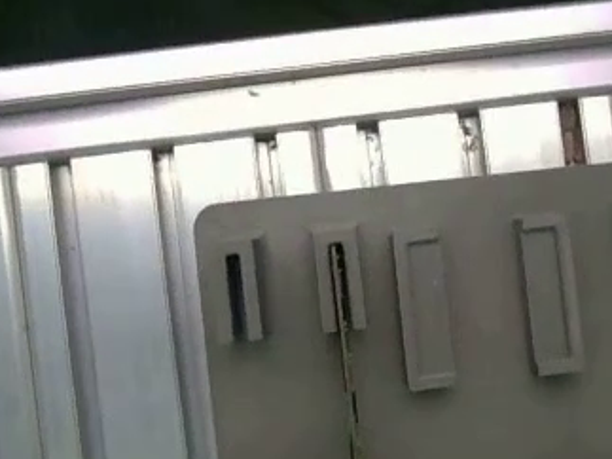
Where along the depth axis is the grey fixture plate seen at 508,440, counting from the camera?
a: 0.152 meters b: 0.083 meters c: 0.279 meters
c
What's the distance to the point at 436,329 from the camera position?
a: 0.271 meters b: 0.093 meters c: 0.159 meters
a
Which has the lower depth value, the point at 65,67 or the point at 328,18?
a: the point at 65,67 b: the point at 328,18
a
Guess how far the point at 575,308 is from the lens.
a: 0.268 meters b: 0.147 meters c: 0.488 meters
a
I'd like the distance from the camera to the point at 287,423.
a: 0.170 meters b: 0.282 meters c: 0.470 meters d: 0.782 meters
b
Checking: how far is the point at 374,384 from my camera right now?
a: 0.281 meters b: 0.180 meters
a
